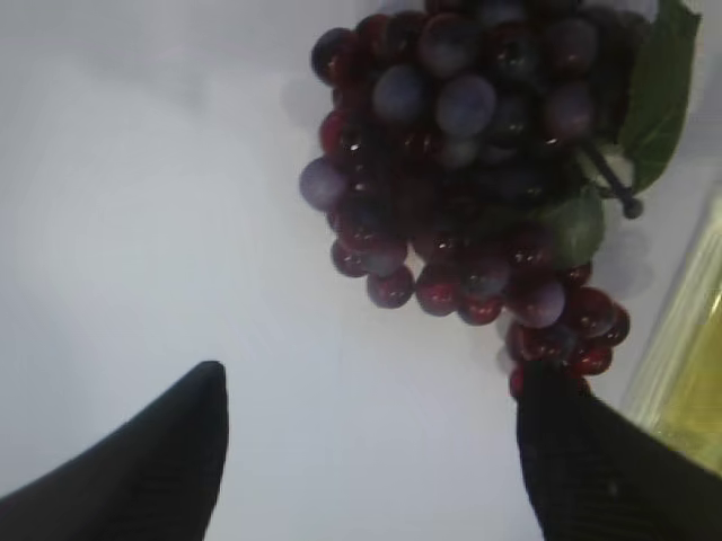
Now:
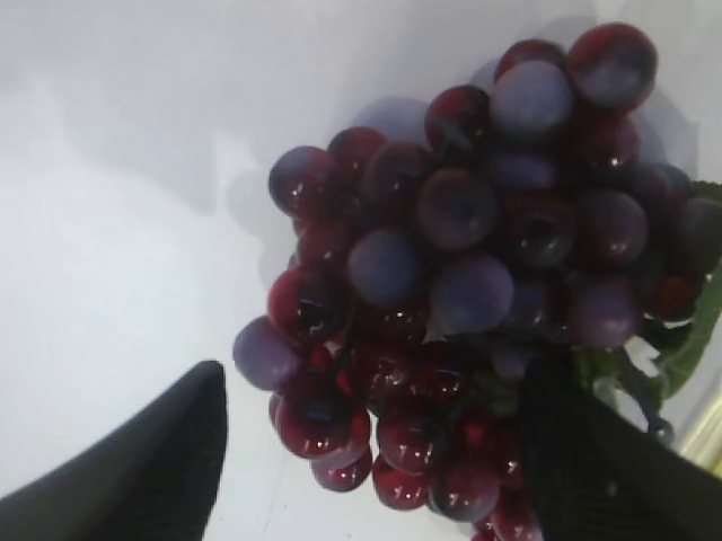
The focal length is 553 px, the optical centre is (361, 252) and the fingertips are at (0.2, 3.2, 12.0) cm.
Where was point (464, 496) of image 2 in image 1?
[481, 276]
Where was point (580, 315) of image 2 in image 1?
[550, 114]
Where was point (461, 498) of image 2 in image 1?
[479, 278]
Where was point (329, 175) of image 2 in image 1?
[356, 49]
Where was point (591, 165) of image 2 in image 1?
[551, 4]
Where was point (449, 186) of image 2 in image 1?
[442, 25]
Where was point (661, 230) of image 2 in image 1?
[617, 52]
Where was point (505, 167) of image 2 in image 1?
[487, 14]
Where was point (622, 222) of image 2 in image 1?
[575, 38]
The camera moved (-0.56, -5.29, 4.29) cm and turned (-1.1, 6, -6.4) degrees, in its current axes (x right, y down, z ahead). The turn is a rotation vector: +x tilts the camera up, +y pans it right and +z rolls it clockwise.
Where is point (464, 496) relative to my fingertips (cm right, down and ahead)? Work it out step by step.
In image 1: (481, 276)
Lens distortion: small
Without the rotation = (481, 276) rotated by (1.1, -6, 6.4) degrees = (419, 275)
Disparity in y = 275 - 496 = -221 px
Pixels from centre = 275 - 252 = 23 px
Depth = (focal length * move down - pixels from centre * move ahead) / disparity = (553 * (-5.29) - 23 * 4.29) / (-221) = (-2925.37 - 98.67) / (-221) = -3024.04 / (-221) = 13.7 cm
Right of the camera = (x - centre x) * depth / focal length = (464 - 361) * 13.7 / 553 = 2.6 cm
Down from the camera = (y - centre y) * depth / focal length = (496 - 252) * 13.7 / 553 = 6.0 cm
From the fingertips = (right, down, depth) - fingertips = (2.6, 6.0, 13.7) - (0.2, 3.2, 12.0) = (2.4, 2.8, 1.7) cm
Is that point where the fingertips would close? no
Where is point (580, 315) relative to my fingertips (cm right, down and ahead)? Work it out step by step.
In image 1: (550, 114)
Lens distortion: small
Without the rotation = (550, 114) rotated by (1.1, -6, 6.4) degrees = (502, 125)
Disparity in y = 125 - 315 = -190 px
Pixels from centre = 125 - 252 = -127 px
Depth = (focal length * move down - pixels from centre * move ahead) / disparity = (553 * (-5.29) - (-127) * 4.29) / (-190) = (-2925.37 - (-544.83)) / (-190) = -2380.54 / (-190) = 12.5 cm
Right of the camera = (x - centre x) * depth / focal length = (580 - 361) * 12.5 / 553 = 5.0 cm
Down from the camera = (y - centre y) * depth / focal length = (315 - 252) * 12.5 / 553 = 1.4 cm
From the fingertips = (right, down, depth) - fingertips = (5.0, 1.4, 12.5) - (0.2, 3.2, 12.0) = (4.8, -1.8, 0.5) cm
Is that point where the fingertips would close? maybe
